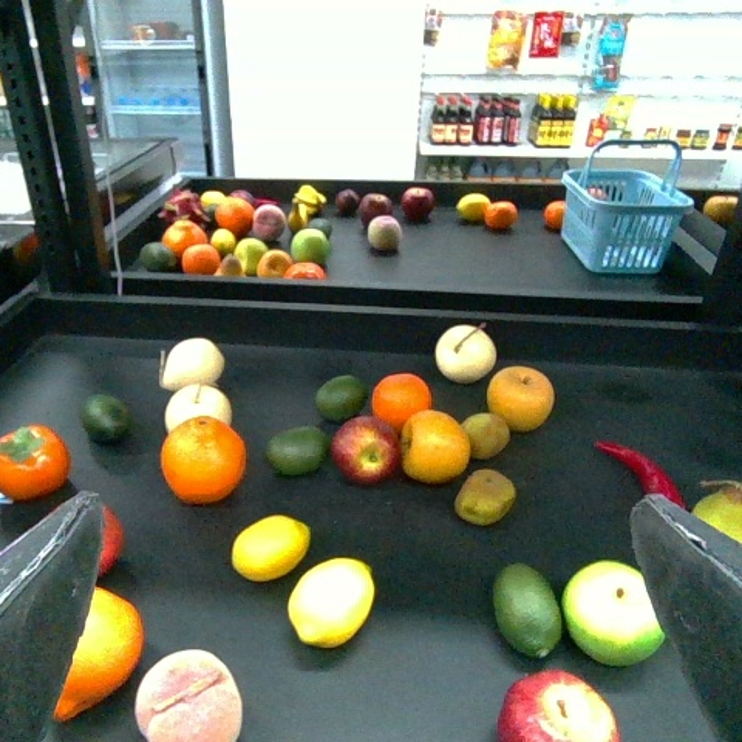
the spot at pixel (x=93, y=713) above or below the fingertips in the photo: below
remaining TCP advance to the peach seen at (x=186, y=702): 0.188 meters
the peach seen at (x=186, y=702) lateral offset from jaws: 0.099 meters to the left
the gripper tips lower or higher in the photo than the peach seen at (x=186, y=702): higher
